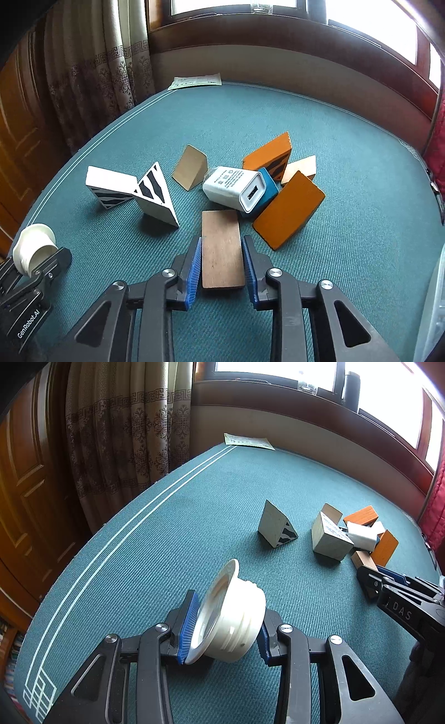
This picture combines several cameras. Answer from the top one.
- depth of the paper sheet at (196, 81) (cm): 40
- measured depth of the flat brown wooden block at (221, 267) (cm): 11
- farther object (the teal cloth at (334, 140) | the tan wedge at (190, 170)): teal cloth
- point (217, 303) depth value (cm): 10
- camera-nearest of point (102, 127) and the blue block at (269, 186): blue block at (269, 186)
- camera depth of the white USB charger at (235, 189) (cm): 12
